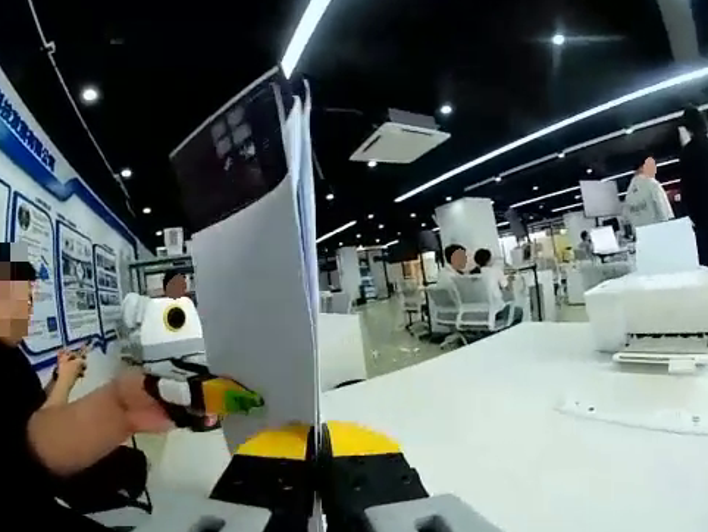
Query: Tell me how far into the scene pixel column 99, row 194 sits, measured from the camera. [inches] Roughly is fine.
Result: About 113 in.
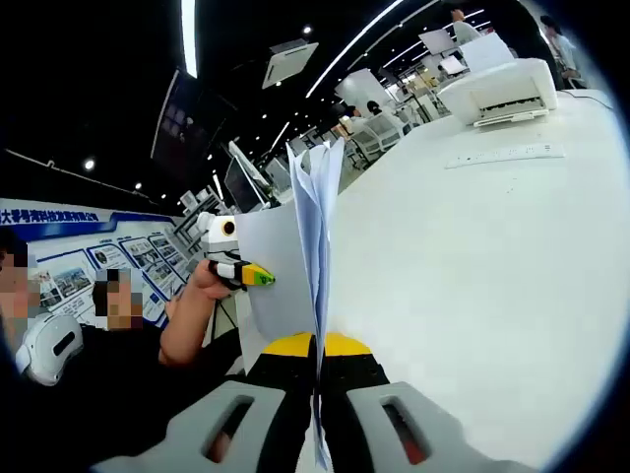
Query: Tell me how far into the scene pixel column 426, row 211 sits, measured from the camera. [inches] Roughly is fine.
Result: About 12 in.
